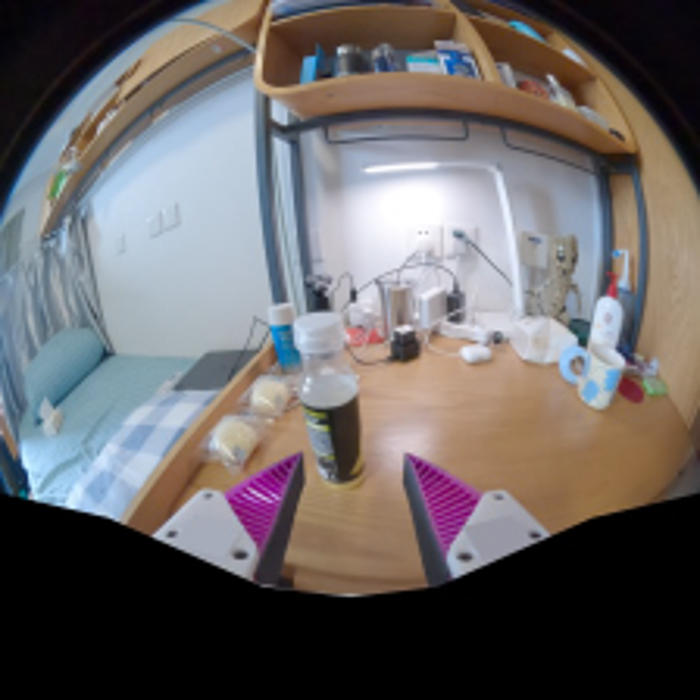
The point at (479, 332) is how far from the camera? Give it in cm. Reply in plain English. I'd say 77.7 centimetres.
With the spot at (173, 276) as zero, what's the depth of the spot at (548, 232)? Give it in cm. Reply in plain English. Roughly -43.7 centimetres.
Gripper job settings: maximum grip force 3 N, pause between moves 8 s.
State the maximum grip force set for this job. The maximum grip force is 3 N.
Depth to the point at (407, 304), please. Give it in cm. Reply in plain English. 81.1 centimetres.
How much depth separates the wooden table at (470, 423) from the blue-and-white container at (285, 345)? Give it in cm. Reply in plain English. The blue-and-white container at (285, 345) sits 23.0 centimetres further back.
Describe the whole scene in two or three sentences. A wide-angle view shows a wooden desk lit by a white lamp, with bottles, a mug, cables and wrapped round items on it. Wooden shelves holding assorted objects are above the desk, and a bed with a blue-green pillow and a checked cover is on the left. Two gripper fingers reach in from the bottom.
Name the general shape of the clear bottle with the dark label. Roughly cylindrical
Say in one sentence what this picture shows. A gripper with two magenta-ribbed fingers is held over a wooden desk with a bottle, a mug and various small items, next to a bed.
